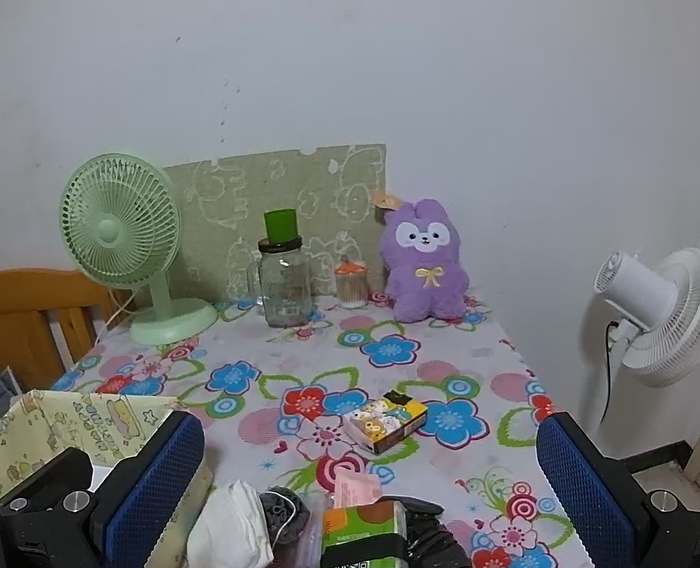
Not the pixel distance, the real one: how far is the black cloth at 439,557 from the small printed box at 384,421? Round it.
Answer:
7 inches
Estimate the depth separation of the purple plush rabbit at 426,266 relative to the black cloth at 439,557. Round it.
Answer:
17 inches
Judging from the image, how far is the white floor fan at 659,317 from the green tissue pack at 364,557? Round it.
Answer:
27 inches
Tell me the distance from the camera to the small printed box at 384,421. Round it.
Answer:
15 inches
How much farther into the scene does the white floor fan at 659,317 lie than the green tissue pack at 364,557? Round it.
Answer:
15 inches
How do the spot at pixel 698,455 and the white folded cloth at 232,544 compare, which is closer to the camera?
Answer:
The white folded cloth at 232,544
